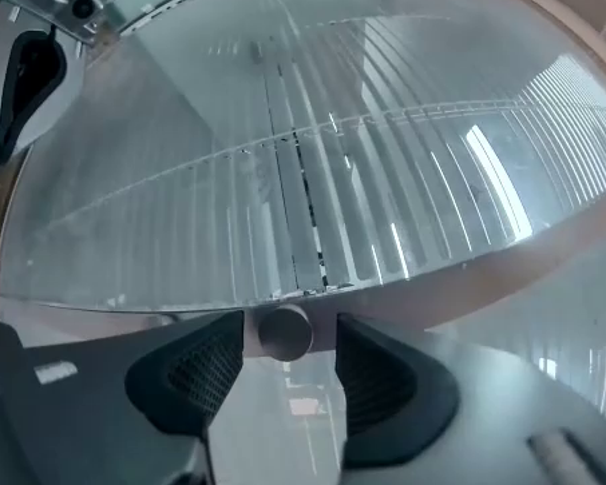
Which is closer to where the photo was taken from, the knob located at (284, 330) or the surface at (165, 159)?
Between the surface at (165, 159) and the knob located at (284, 330), the nearer to the camera turns out to be the knob located at (284, 330).

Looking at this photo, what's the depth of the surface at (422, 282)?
The camera is separated from the surface at (422, 282) by 122mm.

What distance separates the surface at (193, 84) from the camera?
From where the picture was taken, the surface at (193, 84) is about 240mm away.

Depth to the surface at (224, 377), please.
Along the camera's viewing axis, the surface at (224, 377) is 89mm out.

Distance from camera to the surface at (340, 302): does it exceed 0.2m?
No.

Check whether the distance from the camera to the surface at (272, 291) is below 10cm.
No.

